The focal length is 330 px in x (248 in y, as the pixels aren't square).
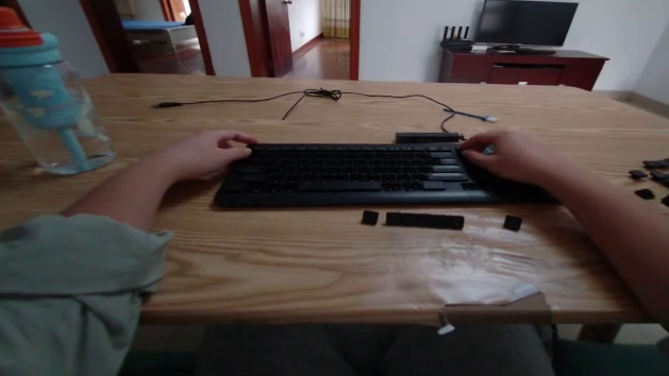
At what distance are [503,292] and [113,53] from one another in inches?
141.71

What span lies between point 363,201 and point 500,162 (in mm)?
167

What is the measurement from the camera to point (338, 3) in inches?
210.76

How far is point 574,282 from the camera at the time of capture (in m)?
0.293

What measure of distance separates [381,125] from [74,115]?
0.422 m

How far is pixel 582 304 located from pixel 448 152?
0.825 ft

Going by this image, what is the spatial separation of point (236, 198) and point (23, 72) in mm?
282

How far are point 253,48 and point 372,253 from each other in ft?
9.164

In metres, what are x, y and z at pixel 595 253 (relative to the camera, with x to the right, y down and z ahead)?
(0.251, 0.084, 0.315)

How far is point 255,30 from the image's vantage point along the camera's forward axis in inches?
94.79

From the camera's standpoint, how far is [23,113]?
1.313 feet

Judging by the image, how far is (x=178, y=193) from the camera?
41.6 centimetres

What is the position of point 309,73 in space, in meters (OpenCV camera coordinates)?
(-0.397, -2.259, 4.677)

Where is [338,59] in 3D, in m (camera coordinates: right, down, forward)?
(0.036, -3.075, 5.563)

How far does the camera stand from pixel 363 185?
0.401 metres

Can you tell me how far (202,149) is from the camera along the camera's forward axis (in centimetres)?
39.5

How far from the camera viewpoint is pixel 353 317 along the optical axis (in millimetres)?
292

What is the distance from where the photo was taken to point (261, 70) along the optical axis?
2.775 metres
